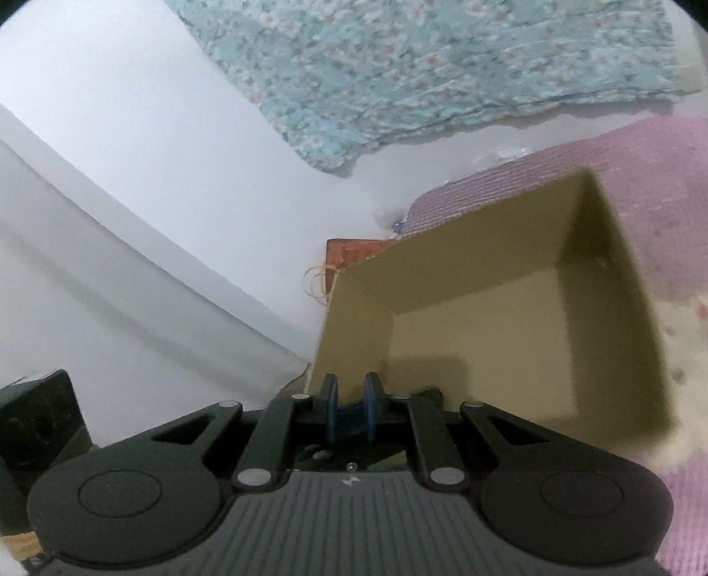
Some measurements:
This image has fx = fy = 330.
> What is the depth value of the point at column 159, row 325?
89.1 centimeters
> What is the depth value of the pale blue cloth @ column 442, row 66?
64.4 centimeters
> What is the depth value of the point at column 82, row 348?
72.9 centimeters
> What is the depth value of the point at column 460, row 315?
36.3 centimeters
